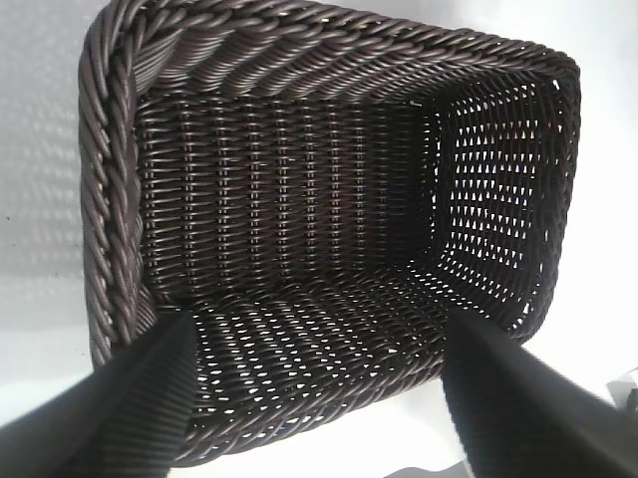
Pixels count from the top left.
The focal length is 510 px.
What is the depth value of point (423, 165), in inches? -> About 15.0 in.
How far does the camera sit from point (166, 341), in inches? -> About 3.8 in.
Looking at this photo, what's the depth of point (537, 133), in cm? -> About 32.1 cm.
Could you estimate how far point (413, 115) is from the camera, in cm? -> About 36.6 cm.
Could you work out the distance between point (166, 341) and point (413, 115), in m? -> About 0.301 m.
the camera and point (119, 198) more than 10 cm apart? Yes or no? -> Yes.
